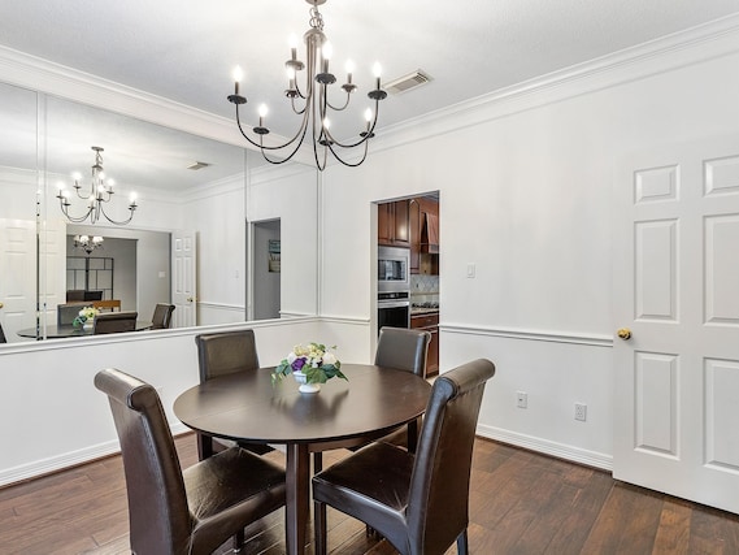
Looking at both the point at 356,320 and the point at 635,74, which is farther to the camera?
the point at 356,320

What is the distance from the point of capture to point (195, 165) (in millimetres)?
3540

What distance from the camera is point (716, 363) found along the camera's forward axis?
2265 millimetres

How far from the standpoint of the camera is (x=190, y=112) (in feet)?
10.9

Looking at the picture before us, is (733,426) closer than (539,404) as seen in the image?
Yes

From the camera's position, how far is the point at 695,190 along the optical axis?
7.57 ft

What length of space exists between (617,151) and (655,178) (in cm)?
33

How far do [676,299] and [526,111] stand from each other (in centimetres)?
161

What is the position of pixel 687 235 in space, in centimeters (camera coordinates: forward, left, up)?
(234, -180, 23)

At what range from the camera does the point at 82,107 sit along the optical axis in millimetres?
2798

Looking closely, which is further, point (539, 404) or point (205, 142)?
point (205, 142)

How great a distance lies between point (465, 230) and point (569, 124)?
3.39 ft

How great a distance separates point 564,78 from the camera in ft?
9.17

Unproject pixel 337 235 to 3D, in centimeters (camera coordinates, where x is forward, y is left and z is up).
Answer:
(435, 35, 44)

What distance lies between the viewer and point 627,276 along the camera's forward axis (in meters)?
2.53

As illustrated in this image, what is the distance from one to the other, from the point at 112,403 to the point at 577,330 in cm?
270

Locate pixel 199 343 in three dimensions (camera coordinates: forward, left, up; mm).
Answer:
(2366, 993, -386)

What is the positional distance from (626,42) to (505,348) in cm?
211

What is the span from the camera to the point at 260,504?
5.05 feet

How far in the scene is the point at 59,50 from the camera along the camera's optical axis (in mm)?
2446

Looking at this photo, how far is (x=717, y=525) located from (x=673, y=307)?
44.3 inches

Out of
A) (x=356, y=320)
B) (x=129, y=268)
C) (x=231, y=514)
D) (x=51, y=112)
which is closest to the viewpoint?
(x=231, y=514)

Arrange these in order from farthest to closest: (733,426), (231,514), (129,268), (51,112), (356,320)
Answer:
1. (356,320)
2. (129,268)
3. (51,112)
4. (733,426)
5. (231,514)
